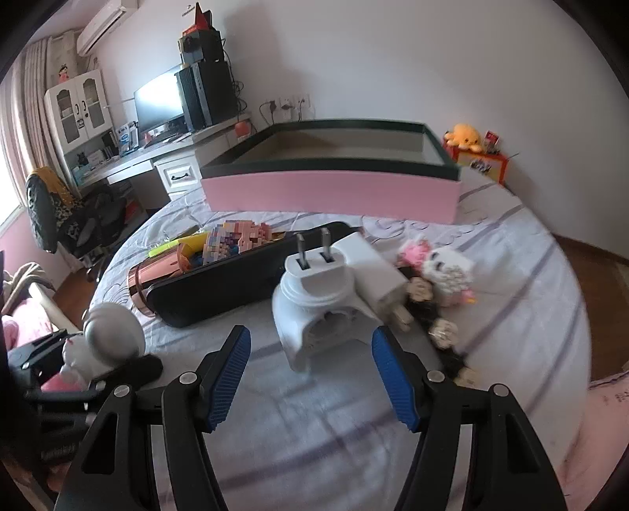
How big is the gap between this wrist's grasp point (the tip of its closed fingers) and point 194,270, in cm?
7.9

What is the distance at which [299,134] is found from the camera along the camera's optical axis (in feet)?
1.293

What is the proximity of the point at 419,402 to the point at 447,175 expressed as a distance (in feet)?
0.623

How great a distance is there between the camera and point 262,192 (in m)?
0.244

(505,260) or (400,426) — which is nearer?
(400,426)

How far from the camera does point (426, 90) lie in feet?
2.821

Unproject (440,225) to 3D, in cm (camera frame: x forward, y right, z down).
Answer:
(20.3, 12.4, -4.1)

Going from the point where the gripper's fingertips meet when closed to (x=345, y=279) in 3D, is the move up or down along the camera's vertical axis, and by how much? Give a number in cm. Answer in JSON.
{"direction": "up", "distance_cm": 3.2}

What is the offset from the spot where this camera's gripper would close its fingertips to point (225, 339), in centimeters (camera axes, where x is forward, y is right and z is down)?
(1.5, -5.5, 0.8)

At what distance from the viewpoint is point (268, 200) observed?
248 millimetres

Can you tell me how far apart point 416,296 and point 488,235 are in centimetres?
13.6

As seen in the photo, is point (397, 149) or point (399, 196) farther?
point (397, 149)

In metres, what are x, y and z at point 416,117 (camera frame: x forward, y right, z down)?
(0.979, 0.547, -0.780)

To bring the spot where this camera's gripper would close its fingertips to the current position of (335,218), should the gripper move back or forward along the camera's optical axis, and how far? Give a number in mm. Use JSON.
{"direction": "forward", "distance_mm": 102}

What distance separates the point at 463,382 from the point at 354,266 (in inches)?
3.39

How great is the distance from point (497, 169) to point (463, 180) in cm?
96.9

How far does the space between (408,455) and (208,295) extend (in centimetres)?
14.4

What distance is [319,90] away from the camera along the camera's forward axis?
1.011 metres

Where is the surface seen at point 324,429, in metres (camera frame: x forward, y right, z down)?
(0.098, 0.007, 0.076)

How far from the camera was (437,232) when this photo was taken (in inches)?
7.74

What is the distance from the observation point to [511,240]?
6.86 inches

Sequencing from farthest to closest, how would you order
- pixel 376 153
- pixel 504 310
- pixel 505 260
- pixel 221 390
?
1. pixel 376 153
2. pixel 505 260
3. pixel 504 310
4. pixel 221 390

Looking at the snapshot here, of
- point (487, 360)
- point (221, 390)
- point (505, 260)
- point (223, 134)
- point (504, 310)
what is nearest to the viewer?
point (221, 390)

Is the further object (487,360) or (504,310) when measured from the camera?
(504,310)

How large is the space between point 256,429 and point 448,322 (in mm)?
112

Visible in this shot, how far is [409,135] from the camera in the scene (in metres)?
0.341

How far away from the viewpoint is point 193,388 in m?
0.066
